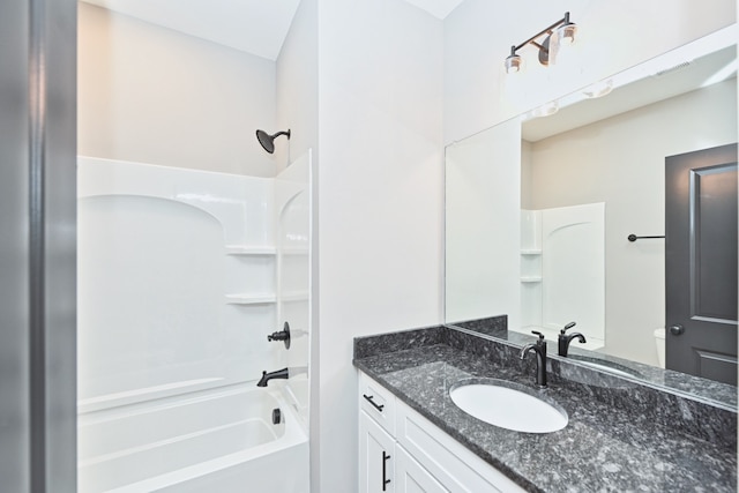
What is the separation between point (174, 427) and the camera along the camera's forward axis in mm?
1930

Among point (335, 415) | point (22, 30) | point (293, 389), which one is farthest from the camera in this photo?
point (293, 389)

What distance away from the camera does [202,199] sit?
201 centimetres

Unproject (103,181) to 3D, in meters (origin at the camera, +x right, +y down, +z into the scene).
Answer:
(-1.47, -0.36, 1.78)

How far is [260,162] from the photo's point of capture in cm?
233

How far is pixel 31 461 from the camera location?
0.80ft

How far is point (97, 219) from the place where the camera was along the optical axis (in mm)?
1780

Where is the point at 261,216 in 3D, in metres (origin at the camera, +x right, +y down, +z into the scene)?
(-0.73, -0.20, 2.19)

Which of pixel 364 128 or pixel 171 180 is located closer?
pixel 364 128

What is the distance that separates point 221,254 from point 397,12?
173 centimetres

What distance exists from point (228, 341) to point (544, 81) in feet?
7.33

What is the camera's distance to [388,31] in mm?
1627

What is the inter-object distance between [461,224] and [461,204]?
11cm

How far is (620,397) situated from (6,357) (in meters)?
1.43

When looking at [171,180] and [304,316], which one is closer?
[304,316]

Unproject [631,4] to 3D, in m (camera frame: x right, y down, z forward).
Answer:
(0.86, -0.80, 1.06)

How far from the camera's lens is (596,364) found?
1153 millimetres

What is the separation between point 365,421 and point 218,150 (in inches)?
75.4

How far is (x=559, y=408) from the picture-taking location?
1088mm

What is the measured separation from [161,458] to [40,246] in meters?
2.24

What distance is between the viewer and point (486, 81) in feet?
5.12

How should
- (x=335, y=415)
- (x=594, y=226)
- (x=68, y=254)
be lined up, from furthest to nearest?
(x=335, y=415) → (x=594, y=226) → (x=68, y=254)

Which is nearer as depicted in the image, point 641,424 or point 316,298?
point 641,424
